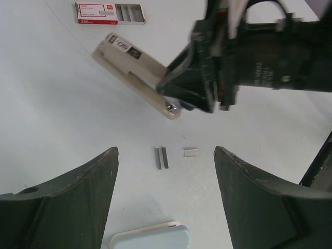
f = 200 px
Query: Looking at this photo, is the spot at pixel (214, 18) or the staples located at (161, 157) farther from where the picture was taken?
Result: The staples located at (161, 157)
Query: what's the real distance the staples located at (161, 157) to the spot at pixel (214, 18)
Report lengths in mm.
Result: Around 230 millimeters
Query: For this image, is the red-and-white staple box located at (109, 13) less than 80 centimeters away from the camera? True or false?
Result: True
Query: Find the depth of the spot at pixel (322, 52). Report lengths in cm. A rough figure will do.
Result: Around 15 centimeters
